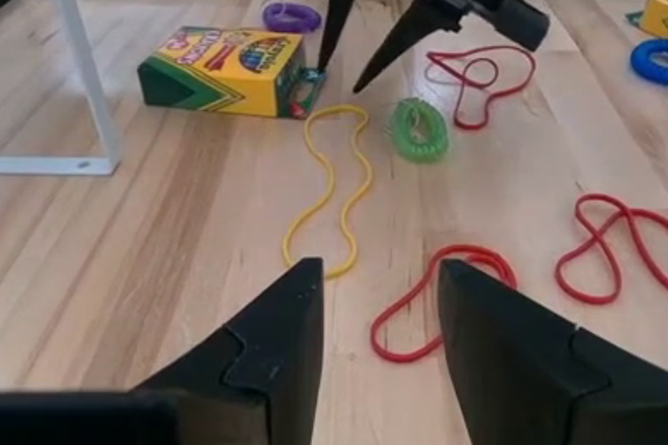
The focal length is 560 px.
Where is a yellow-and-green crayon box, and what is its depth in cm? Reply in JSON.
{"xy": [220, 69], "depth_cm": 35.9}
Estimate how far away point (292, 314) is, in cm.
8.1
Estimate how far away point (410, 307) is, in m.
0.240
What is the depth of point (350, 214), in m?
0.289
